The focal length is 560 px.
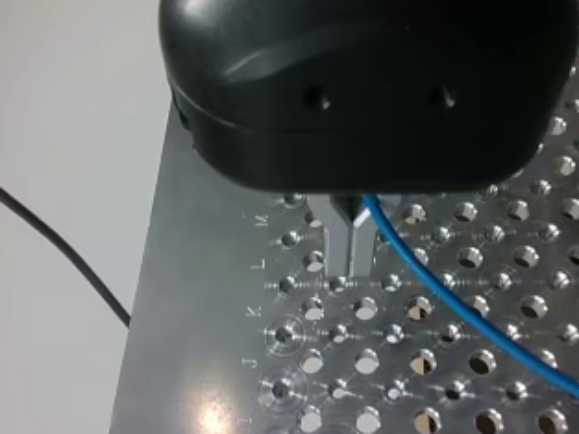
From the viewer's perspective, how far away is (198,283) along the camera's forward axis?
226 mm

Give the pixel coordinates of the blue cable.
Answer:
(463,309)

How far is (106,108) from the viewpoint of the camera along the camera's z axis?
30.5cm

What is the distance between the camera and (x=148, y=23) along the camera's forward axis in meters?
0.33

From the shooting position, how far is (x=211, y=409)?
20.1 centimetres

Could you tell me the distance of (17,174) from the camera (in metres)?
0.29

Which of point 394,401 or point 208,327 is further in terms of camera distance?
point 208,327

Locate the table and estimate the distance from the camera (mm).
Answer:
(182, 309), 222 mm

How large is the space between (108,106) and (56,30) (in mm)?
79

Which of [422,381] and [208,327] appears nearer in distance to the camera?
[422,381]

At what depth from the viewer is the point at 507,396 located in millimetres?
188

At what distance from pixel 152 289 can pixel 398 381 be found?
0.339 feet

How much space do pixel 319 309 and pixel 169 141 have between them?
110 mm

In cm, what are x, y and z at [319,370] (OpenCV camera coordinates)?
(1.1, 5.5, 20.1)

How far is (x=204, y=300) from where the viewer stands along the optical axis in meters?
0.22

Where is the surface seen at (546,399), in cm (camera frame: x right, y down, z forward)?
(8.6, 6.2, 18.5)

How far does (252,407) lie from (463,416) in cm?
7.3

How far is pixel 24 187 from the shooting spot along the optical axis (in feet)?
0.94

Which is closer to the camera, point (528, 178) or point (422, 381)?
point (422, 381)
